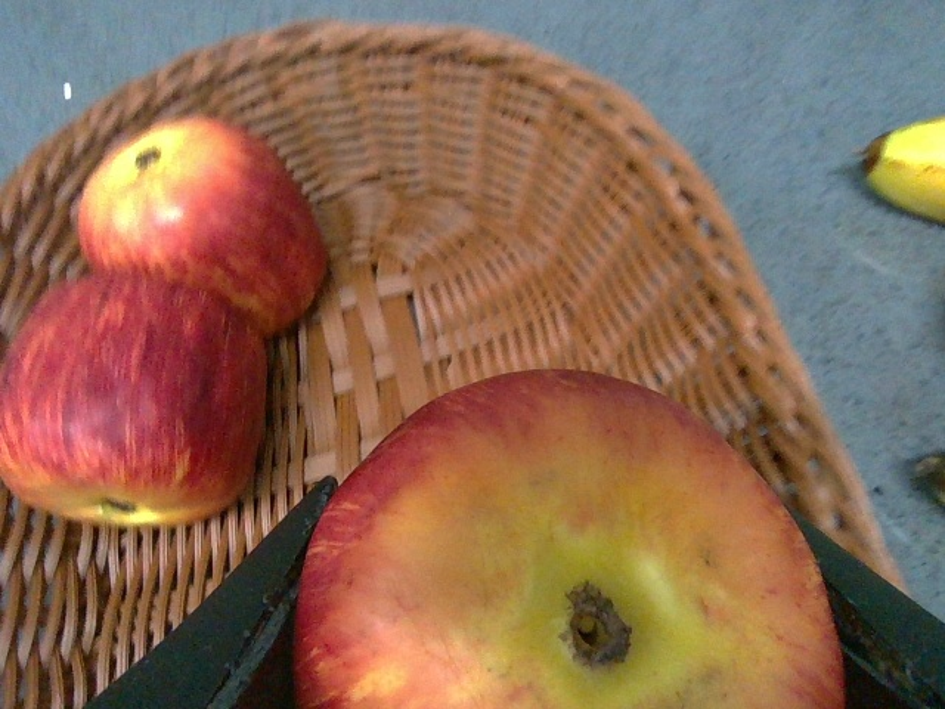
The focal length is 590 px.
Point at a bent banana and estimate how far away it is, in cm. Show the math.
Location: (904, 163)
Opposite edges: (903, 126), (903, 209)
Apparent span = 209 - 126 = 83 px
Actual span ≈ 3.3 cm
Depth = focal length · actual span / apparent span = 590 · 3.3 / 83 = 23.5 cm
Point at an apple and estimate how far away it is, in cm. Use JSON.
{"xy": [552, 542], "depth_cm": 6.5}
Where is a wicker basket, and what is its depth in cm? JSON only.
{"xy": [517, 222], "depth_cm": 23.5}
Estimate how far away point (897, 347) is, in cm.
22.4
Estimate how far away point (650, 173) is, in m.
0.183
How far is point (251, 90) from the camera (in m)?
0.224
